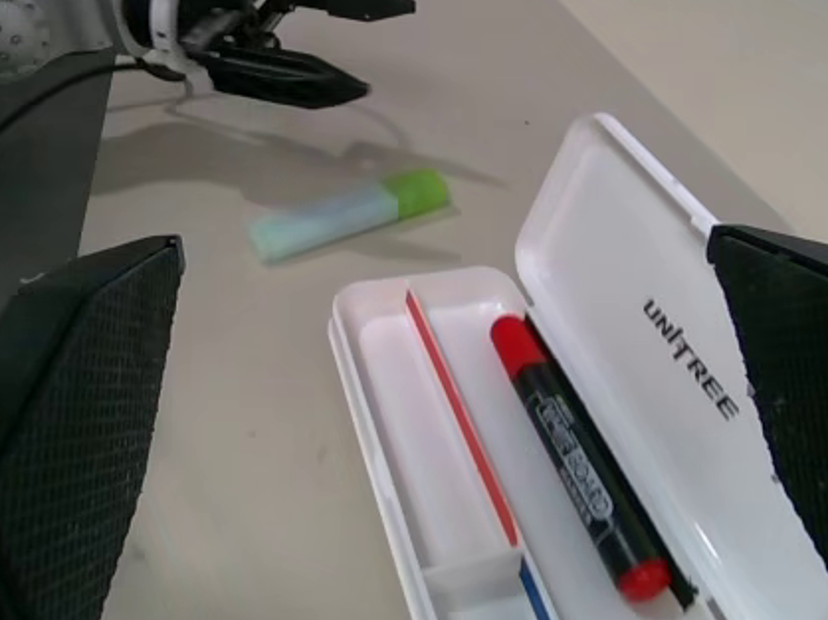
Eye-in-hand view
Please tell me how long the red marker located at 577,448 is. Use a full sentence. Judging from the image, the red marker located at 577,448 is about 125 mm long.
Next, the distance between the red marker located at 577,448 and the green highlighter located at 286,234. Reply in plain English. Straight-line distance, the red marker located at 577,448 to the green highlighter located at 286,234: 184 mm.
Can I get the width of the red marker located at 577,448? Use a full sentence. A grasp on the red marker located at 577,448 requires a jaw opening of about 20 mm.
